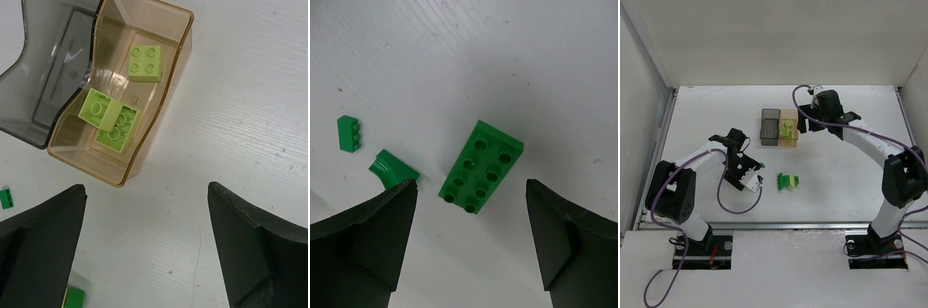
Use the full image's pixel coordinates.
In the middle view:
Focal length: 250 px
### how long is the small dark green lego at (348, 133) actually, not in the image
Best guess, 25 millimetres.

